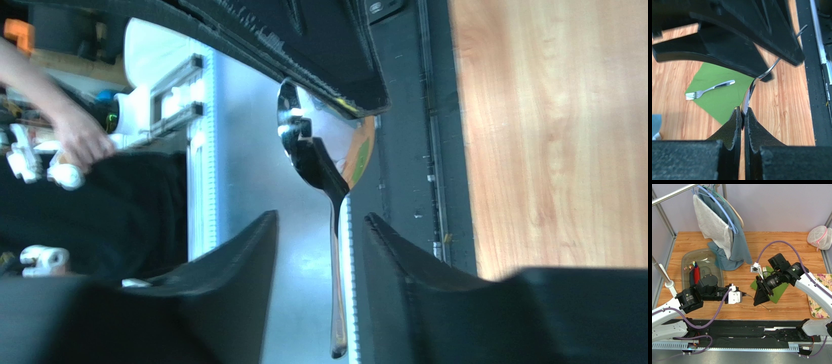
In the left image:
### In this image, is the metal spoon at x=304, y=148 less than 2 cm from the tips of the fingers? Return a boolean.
False

